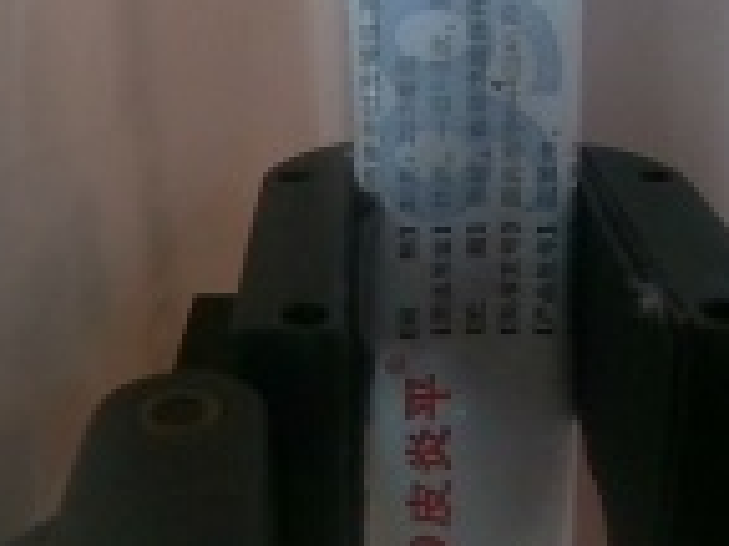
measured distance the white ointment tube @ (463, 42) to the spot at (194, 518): 4.2 centimetres.
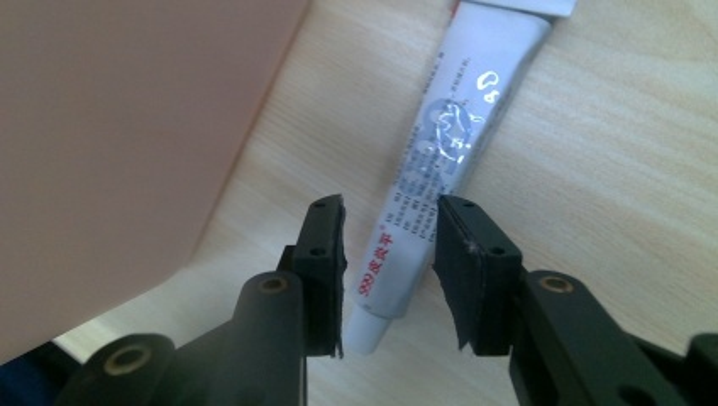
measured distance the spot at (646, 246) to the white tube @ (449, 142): 7.2 centimetres.
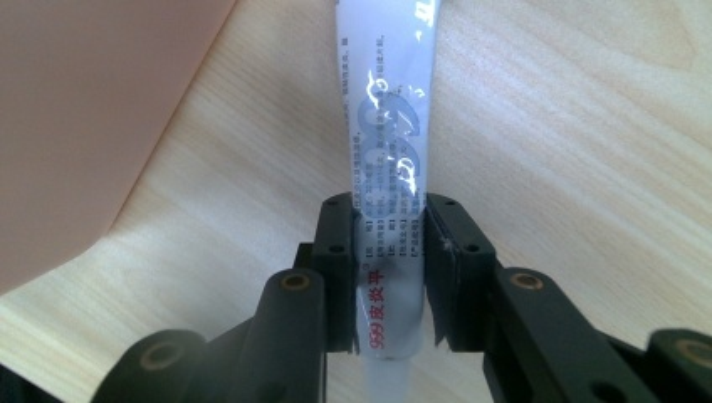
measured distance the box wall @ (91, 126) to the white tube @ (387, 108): 6.9 centimetres.
